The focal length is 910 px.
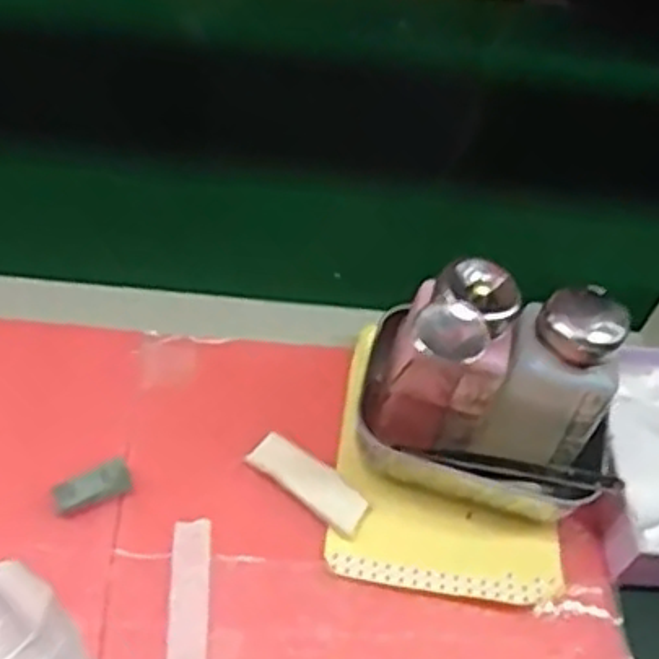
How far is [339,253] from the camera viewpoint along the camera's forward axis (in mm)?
1106

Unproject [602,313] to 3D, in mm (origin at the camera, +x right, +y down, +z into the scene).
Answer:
(135, -8, 463)

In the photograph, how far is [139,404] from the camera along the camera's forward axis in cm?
52.5

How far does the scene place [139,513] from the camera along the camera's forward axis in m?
0.486

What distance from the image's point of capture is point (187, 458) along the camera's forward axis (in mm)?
510

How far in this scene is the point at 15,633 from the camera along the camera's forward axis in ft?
0.919

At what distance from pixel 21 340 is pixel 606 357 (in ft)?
1.093

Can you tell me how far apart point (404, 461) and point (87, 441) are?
17.7cm

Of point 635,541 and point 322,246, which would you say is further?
point 322,246

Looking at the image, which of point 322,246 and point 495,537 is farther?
point 322,246

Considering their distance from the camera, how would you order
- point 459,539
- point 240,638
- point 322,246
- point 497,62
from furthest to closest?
point 322,246 > point 497,62 > point 459,539 > point 240,638

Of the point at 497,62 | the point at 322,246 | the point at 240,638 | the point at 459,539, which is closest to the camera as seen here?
the point at 240,638

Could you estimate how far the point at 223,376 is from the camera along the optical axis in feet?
1.778

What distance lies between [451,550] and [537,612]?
52 mm

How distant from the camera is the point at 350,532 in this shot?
49.5cm

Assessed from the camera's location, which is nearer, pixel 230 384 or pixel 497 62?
pixel 230 384

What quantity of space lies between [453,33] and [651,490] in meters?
0.607

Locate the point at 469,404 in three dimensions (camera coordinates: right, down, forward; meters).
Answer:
(0.071, 0.038, 0.470)

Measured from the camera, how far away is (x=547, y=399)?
46.7 centimetres

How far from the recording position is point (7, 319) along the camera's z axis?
54.9 centimetres

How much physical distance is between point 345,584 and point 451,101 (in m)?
0.680

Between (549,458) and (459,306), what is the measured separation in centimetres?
11.3

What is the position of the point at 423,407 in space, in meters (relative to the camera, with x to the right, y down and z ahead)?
(0.049, 0.041, 0.479)
